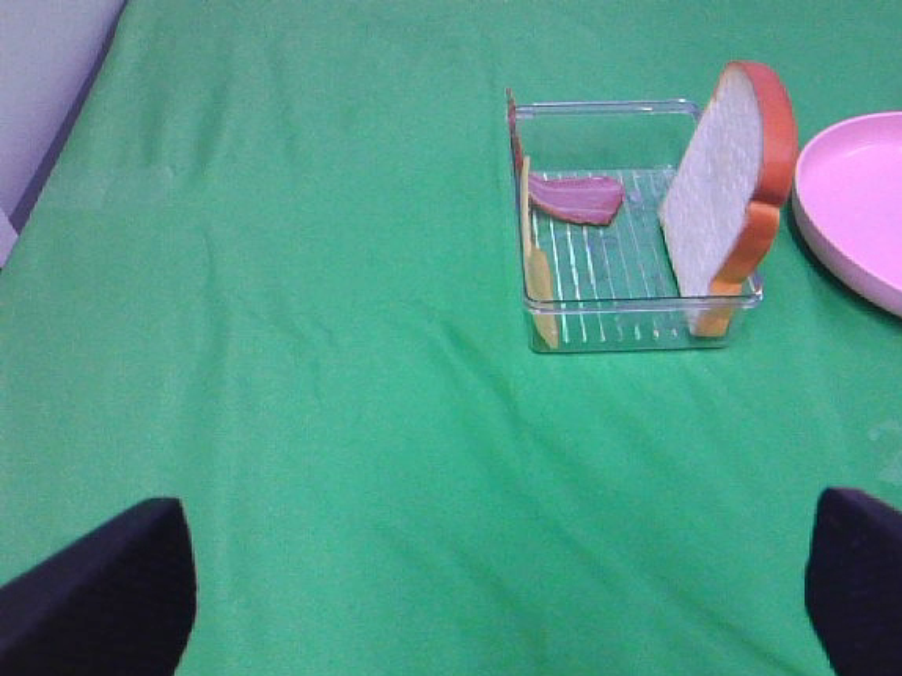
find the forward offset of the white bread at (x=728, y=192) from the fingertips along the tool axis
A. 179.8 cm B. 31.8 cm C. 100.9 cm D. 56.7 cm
B
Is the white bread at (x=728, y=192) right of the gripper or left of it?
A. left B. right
B
